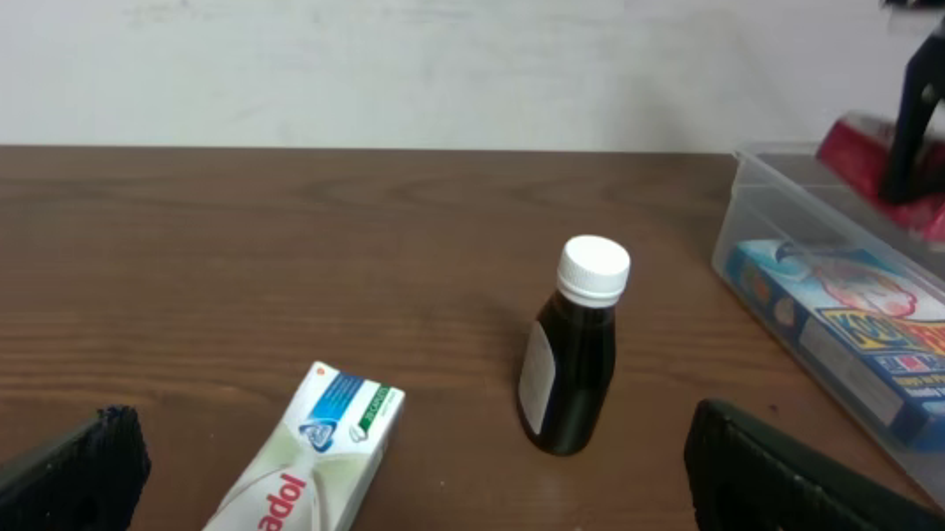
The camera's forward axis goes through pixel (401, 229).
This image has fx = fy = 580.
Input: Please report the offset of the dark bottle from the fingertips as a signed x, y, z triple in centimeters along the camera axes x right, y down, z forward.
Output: (7.7, 2.7, 17.0)
